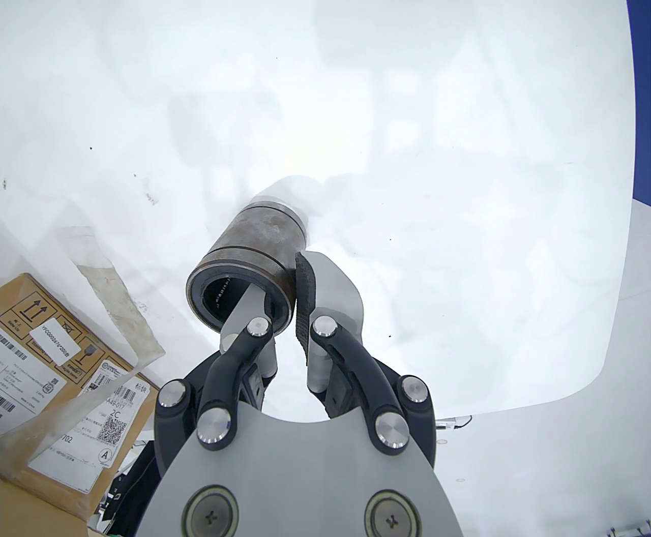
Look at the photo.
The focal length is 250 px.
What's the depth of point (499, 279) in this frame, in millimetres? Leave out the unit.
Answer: 178
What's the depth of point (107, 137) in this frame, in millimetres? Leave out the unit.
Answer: 164
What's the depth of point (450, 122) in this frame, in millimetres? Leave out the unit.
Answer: 131
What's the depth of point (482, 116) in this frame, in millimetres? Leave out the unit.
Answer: 126
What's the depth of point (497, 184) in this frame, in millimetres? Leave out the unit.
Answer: 143
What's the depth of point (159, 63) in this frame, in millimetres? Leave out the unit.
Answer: 136
